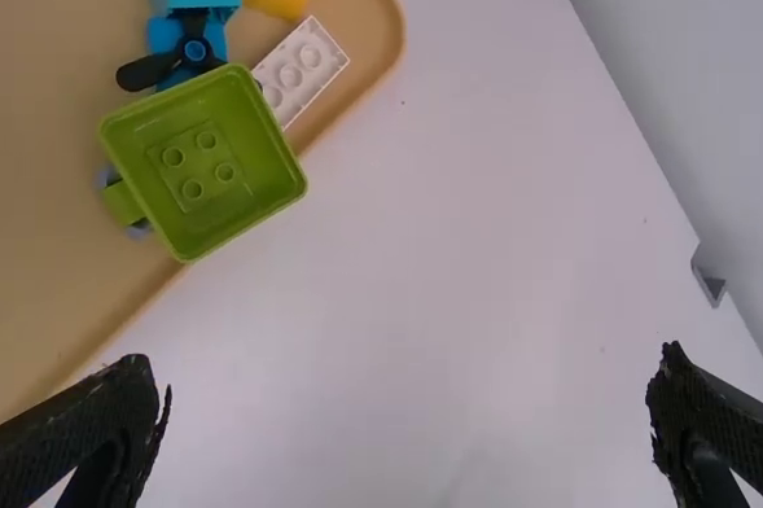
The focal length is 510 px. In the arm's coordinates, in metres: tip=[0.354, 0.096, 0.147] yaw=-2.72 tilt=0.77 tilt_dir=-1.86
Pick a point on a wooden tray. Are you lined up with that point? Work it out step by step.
Wooden tray: pixel (60, 277)
Where the gripper would land, going straight down: (202, 304)
Offset right in the image: about -0.059 m
Offset up in the image: about 0.015 m
Image right, in the arm's axes = (cos(yaw), sin(yaw)) = (cos(-2.72), sin(-2.72)) = (-0.912, -0.409)
Image up, in the arm's axes = (-sin(yaw), cos(yaw)) = (0.409, -0.912)
Move = offset right * image right + offset up * image up = -0.059 * (-0.912, -0.409) + 0.015 * (0.409, -0.912) = (0.060, 0.010) m
New position = tip + move = (0.354, 0.096) + (0.060, 0.010) = (0.414, 0.106) m
Length of the move = sqrt(0.060^2 + 0.010^2) = 0.061 m
Lined up (within 0.02 m)? 0.061 >= 0.02, so no
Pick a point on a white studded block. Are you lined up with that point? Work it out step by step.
White studded block: pixel (307, 60)
Where the gripper would land, going straight down: (202, 304)
Offset right in the image: about 0.047 m
Offset up in the image: about 0.128 m
Image right, in the arm's axes = (cos(yaw), sin(yaw)) = (cos(-2.72), sin(-2.72)) = (-0.912, -0.409)
Image up, in the arm's axes = (-sin(yaw), cos(yaw)) = (0.409, -0.912)
Move = offset right * image right + offset up * image up = 0.047 * (-0.912, -0.409) + 0.128 * (0.409, -0.912) = (0.009, -0.136) m
New position = tip + move = (0.354, 0.096) + (0.009, -0.136) = (0.363, -0.040) m
Length of the move = sqrt(0.009^2 + (-0.136)^2) = 0.136 m
Lined up (within 0.02 m)? 0.136 >= 0.02, so no
